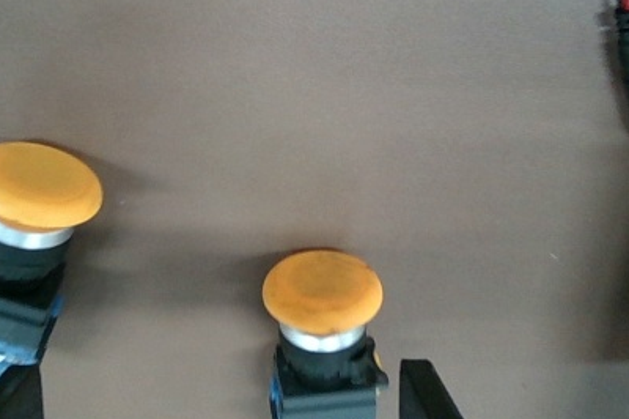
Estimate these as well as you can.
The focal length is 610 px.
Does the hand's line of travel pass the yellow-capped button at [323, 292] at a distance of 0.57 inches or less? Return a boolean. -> false
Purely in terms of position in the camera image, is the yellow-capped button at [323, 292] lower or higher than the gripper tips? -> higher
